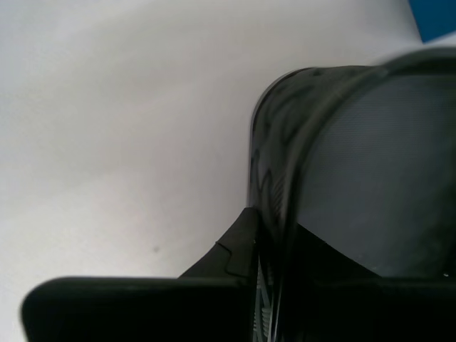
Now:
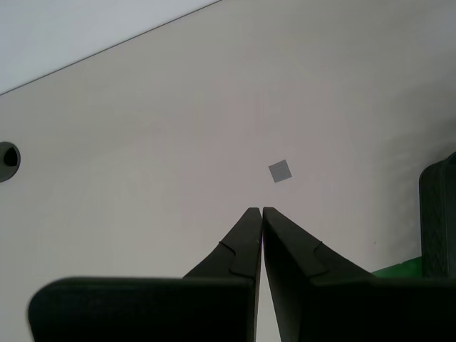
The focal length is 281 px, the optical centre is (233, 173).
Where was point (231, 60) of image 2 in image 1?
out of view
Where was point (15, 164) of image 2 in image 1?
out of view
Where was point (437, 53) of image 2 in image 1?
out of view
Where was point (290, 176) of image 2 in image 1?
out of view
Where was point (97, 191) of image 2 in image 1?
out of view
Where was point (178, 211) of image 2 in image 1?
out of view
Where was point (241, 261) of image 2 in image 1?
on the gripper
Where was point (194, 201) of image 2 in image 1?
out of view
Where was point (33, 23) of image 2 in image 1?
out of view
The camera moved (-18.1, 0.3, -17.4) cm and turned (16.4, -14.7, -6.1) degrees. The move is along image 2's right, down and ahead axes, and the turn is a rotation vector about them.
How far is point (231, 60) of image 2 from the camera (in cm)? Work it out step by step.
In image 1: out of view, so can't triangulate
Estimated depth: about 39.7 cm
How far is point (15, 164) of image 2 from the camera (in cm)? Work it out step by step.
In image 1: out of view, so can't triangulate
Estimated depth: about 42.1 cm
